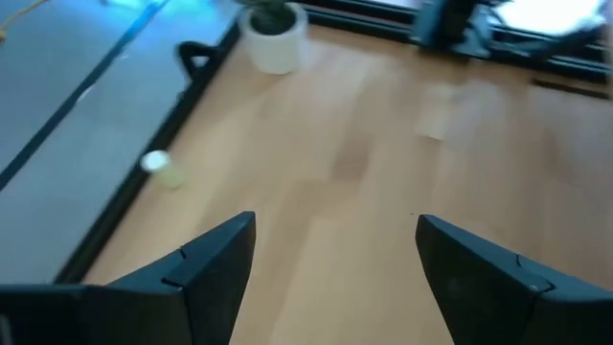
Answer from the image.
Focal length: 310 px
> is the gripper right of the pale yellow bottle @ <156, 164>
Yes.
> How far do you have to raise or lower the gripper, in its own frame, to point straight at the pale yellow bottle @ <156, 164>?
Down 6.2 cm.
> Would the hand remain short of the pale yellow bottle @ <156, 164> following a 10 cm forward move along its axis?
Yes.
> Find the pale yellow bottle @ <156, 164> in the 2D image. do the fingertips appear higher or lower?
Lower.
